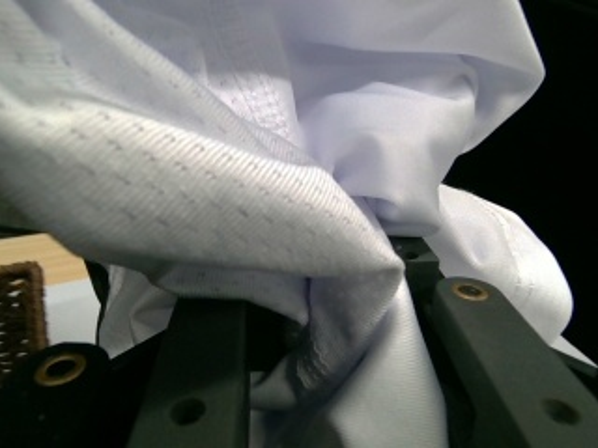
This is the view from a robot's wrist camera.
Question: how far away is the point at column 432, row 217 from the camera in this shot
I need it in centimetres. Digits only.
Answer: 9.2

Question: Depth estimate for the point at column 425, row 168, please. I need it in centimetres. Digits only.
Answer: 8.9

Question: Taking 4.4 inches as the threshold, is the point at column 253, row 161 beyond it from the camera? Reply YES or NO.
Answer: NO.

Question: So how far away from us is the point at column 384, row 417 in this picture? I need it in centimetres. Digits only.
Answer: 6.2

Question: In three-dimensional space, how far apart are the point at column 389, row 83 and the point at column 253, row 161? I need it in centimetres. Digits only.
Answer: 4.9

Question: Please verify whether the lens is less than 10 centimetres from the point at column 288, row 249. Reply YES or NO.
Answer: YES.

